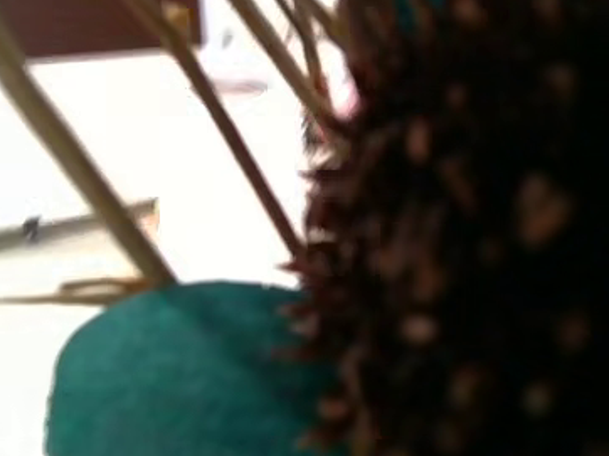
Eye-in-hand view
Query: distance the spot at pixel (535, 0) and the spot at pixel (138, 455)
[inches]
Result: 2.2
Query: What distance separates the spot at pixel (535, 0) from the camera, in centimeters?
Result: 5.6
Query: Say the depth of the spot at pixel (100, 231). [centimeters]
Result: 44.4
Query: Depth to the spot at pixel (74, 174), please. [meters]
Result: 0.095
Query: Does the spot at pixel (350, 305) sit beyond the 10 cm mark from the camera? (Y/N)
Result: N.
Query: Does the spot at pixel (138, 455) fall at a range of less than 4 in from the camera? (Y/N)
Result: Y.
